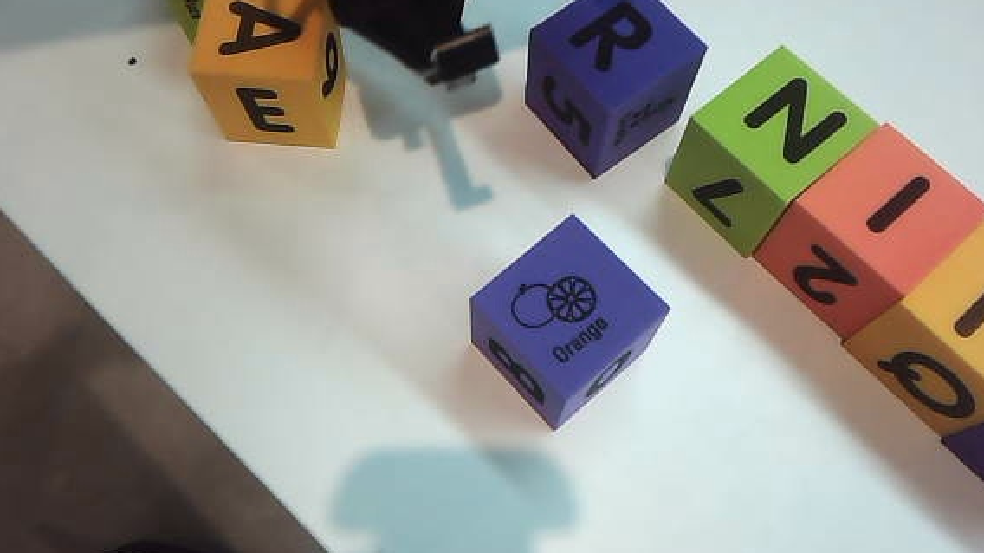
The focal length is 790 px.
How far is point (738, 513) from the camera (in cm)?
30.6
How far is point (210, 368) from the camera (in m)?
0.330
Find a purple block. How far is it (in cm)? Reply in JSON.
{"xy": [565, 316], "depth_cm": 28.1}
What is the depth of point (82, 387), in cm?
109.7
